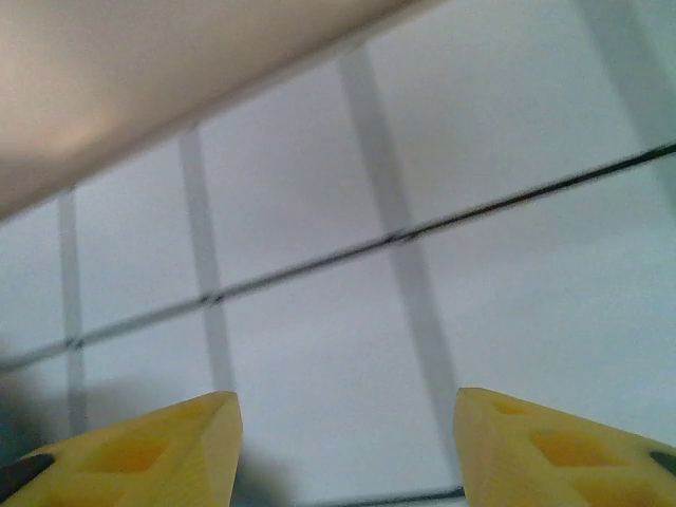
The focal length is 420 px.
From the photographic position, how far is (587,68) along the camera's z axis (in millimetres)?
157

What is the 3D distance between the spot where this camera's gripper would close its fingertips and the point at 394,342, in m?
0.079

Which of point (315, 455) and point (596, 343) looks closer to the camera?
point (596, 343)

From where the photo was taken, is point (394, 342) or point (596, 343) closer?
point (596, 343)

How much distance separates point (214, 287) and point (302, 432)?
81 mm

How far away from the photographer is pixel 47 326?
0.250 metres

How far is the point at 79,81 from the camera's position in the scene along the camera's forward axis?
213 mm

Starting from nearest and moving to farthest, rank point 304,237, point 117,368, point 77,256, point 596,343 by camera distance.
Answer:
point 596,343 → point 304,237 → point 117,368 → point 77,256

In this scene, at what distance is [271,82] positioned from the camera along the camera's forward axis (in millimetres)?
214

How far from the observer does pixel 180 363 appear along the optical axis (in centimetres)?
20.8

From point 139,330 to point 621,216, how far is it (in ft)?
0.739

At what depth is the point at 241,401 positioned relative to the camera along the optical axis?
0.627 feet

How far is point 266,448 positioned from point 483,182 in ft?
0.478

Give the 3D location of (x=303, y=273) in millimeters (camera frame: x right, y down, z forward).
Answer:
(-15, 7, 189)

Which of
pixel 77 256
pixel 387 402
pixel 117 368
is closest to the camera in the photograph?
pixel 387 402

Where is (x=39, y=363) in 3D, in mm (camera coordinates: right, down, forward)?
(-178, 63, 247)

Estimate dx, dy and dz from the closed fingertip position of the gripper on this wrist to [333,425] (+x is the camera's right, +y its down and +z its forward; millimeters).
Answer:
(-4, 35, 80)

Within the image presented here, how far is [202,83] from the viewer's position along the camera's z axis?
0.735 feet

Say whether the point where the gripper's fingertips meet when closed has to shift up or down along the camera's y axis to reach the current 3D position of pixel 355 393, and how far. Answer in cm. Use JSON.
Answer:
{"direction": "down", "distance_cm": 2.1}

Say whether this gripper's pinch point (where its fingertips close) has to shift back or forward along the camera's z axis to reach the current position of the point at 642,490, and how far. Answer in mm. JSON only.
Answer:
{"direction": "back", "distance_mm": 36}

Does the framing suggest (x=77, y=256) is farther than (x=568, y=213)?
Yes

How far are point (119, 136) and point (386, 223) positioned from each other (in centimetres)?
17.5

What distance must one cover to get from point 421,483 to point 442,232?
0.097m

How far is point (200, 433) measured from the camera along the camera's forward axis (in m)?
0.071

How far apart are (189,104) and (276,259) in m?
0.108

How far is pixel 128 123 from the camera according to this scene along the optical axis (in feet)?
0.792

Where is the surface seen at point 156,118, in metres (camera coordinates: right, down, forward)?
(-0.104, -0.080, 0.239)
